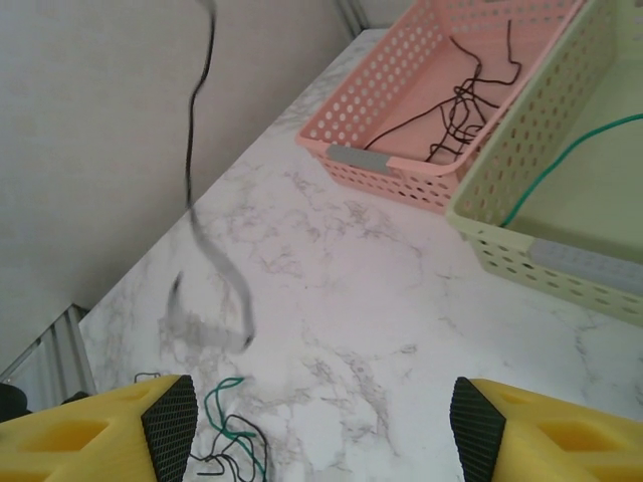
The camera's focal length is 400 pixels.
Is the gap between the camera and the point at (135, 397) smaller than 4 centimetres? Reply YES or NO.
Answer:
NO
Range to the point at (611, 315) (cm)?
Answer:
It's roughly 26.0 centimetres from the lens.
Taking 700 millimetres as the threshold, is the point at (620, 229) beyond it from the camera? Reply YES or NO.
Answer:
NO
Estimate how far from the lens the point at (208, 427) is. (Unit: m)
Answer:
Its depth is about 0.373 metres.
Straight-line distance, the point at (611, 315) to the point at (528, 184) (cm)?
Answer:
Best guess: 12.9 centimetres.
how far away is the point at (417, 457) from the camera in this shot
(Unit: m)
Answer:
I'd estimate 0.271 metres.
